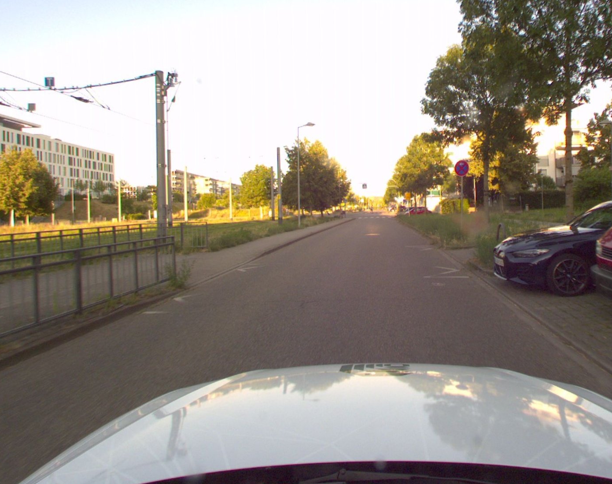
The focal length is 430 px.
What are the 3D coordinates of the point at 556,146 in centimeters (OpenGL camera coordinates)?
(3664, 1362, -5665)

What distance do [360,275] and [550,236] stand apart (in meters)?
4.06

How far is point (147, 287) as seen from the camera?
823cm

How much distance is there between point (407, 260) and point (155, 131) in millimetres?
9858

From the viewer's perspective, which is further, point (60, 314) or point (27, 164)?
point (27, 164)

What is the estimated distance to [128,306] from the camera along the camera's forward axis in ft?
23.8

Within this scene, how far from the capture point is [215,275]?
1061 centimetres

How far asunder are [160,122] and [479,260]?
39.6ft

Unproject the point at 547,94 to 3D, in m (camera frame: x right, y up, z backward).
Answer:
(5.41, 3.24, -8.64)

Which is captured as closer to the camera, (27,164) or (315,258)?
(315,258)

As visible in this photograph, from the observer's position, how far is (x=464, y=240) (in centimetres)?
1411

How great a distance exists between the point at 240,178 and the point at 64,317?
224 ft

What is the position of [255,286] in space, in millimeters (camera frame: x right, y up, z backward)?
(-938, -853, -8811)

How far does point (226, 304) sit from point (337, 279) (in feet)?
8.16

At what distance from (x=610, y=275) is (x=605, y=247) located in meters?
0.41

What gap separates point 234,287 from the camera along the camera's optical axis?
29.5ft

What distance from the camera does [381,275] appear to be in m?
9.09

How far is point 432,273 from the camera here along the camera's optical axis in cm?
917

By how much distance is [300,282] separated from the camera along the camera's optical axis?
887 centimetres

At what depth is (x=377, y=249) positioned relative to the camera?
48.3ft

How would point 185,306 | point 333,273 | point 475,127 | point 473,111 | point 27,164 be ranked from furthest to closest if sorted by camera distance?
point 27,164
point 473,111
point 475,127
point 333,273
point 185,306

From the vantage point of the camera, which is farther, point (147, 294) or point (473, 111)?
point (473, 111)

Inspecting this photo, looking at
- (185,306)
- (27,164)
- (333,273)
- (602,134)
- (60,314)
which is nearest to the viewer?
(60,314)
